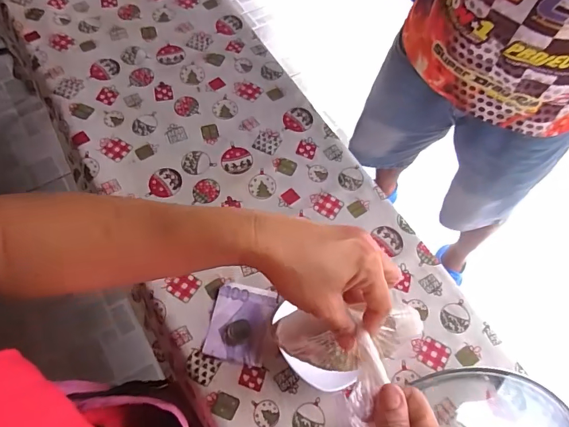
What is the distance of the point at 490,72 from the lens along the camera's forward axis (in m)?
0.670

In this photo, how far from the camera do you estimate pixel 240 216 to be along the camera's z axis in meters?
0.305

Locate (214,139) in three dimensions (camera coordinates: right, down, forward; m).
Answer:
(-0.096, -0.101, 0.594)

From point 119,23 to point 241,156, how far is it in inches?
12.21

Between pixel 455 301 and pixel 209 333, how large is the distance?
0.944 ft

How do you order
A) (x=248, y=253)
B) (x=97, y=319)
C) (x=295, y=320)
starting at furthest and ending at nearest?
(x=97, y=319)
(x=295, y=320)
(x=248, y=253)

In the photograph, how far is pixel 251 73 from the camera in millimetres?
652

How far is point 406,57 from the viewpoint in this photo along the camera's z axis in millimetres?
799

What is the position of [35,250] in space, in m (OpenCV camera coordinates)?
(-0.172, 0.026, 0.299)

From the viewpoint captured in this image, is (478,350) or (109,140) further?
(109,140)

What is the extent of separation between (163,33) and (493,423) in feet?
2.235

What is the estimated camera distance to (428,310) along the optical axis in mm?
505

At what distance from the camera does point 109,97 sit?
61.0 cm

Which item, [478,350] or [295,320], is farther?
[478,350]

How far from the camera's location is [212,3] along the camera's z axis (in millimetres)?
704

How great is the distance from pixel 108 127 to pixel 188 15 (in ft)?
0.793

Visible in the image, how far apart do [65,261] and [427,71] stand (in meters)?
0.672

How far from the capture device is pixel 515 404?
1.505 feet

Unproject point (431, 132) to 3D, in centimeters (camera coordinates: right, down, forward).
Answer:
(31.3, -17.3, 92.5)

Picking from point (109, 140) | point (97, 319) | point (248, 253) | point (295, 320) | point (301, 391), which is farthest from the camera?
point (97, 319)

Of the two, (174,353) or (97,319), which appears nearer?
(174,353)

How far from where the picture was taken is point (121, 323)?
1233 millimetres

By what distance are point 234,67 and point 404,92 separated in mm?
369
